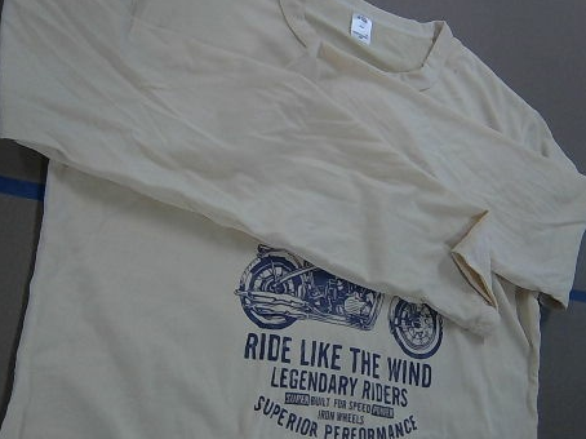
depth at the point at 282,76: 45.6 centimeters
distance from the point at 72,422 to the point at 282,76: 27.7 centimeters
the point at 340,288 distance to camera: 43.8 centimeters
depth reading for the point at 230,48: 44.0 centimeters
